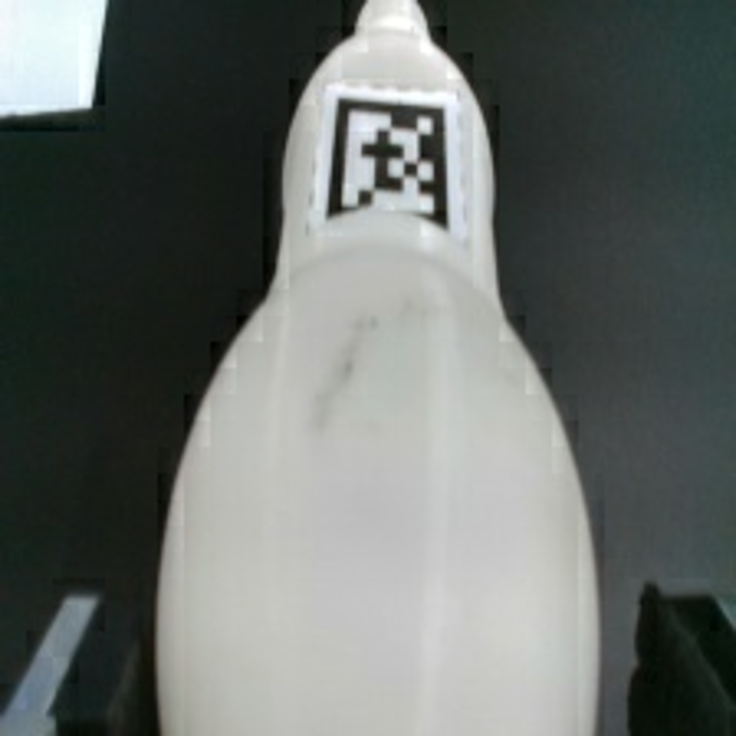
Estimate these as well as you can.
1. Estimate how far from the lens the point at (8, 540) is. Answer in cm.
About 10.9 centimetres.
2. Tell me the distance from the viewpoint to the point at (484, 609). Answer in cm.
About 5.6 centimetres.
3. Give me the range from the camera to the point at (18, 221). Answer in cm.
About 13.5 centimetres.
4. How far away from the viewer does the point at (175, 336) sit (cm)?
About 12.5 centimetres.
5. Quick one: depth of the point at (218, 241) (cm)?
About 13.5 centimetres.
6. From where this photo was taken, how far away is the point at (691, 323) (cm)?
About 13.1 centimetres.
7. does the camera sit more than 6 centimetres from the point at (556, 363)
Yes.
